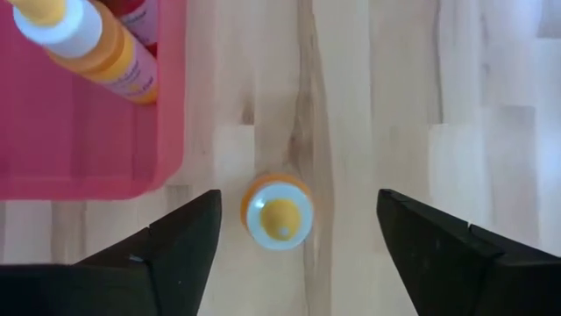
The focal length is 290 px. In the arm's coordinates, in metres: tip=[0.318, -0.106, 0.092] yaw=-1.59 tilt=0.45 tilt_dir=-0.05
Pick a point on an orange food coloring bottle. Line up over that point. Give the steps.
Orange food coloring bottle: at (276, 211)
Going straight down, the gripper lands at: (306, 206)
Gap right in the picture ≈ -0.011 m
Gap up in the picture ≈ -0.002 m
Picture right, in the arm's axes = (cos(yaw), sin(yaw)) = (cos(-1.59), sin(-1.59)) = (-0.019, -1.000)
Picture up, in the arm's axes = (-sin(yaw), cos(yaw)) = (1.000, -0.019)
Move = gap right × picture right + gap up × picture up = -0.011 × (-0.019, -1.000) + (-0.002) × (1.000, -0.019) = (-0.002, 0.011) m
Target = tip + move = (0.318, -0.106) + (-0.002, 0.011) = (0.316, -0.095) m
Distance to move = √((-0.002)² + 0.011²) = 0.011 m
Lined up already (within 0.02 m)? 0.011 < 0.02, so yes
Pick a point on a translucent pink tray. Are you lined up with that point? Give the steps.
Translucent pink tray: at (79, 132)
Going straight down, the gripper lands at: (306, 206)
Gap right in the picture ≈ -0.153 m
Gap up in the picture ≈ 0.044 m
Picture right, in the arm's axes = (cos(yaw), sin(yaw)) = (cos(-1.59), sin(-1.59)) = (-0.019, -1.000)
Picture up, in the arm's axes = (-sin(yaw), cos(yaw)) = (1.000, -0.019)
Move = gap right × picture right + gap up × picture up = -0.153 × (-0.019, -1.000) + 0.044 × (1.000, -0.019) = (0.047, 0.152) m
Target = tip + move = (0.318, -0.106) + (0.047, 0.152) = (0.365, 0.046) m
Distance to move = √(0.047² + 0.152²) = 0.159 m
Lined up (within 0.02 m)? 0.159 ≥ 0.02, so no
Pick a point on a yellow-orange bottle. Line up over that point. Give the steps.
Yellow-orange bottle: at (92, 44)
Going straight down, the gripper lands at: (306, 206)
Gap right in the picture ≈ -0.092 m
Gap up in the picture ≈ 0.068 m
Picture right, in the arm's axes = (cos(yaw), sin(yaw)) = (cos(-1.59), sin(-1.59)) = (-0.019, -1.000)
Picture up, in the arm's axes = (-sin(yaw), cos(yaw)) = (1.000, -0.019)
Move = gap right × picture right + gap up × picture up = -0.092 × (-0.019, -1.000) + 0.068 × (1.000, -0.019) = (0.070, 0.091) m
Target = tip + move = (0.318, -0.106) + (0.070, 0.091) = (0.388, -0.015) m
Distance to move = √(0.070² + 0.091²) = 0.115 m
Lined up already (within 0.02 m)? 0.115 ≥ 0.02, so no
